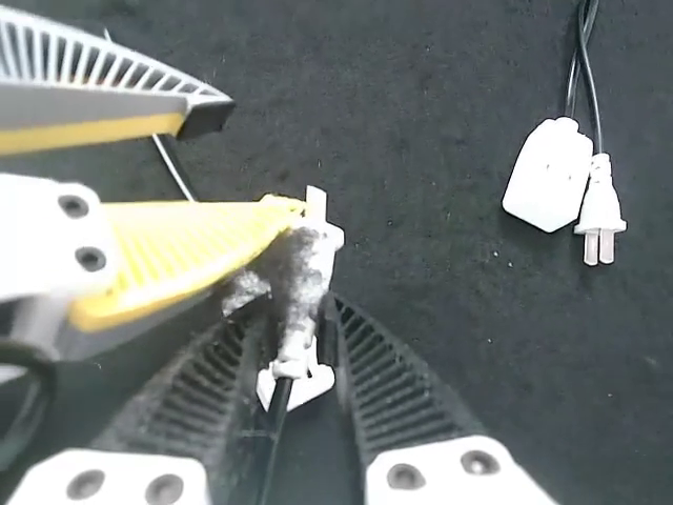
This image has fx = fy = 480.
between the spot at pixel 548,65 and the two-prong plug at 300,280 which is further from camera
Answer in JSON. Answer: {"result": "spot at pixel 548,65"}
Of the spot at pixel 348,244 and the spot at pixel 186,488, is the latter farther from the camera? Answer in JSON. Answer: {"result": false}
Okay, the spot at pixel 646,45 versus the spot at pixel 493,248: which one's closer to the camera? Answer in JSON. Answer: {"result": "spot at pixel 493,248"}
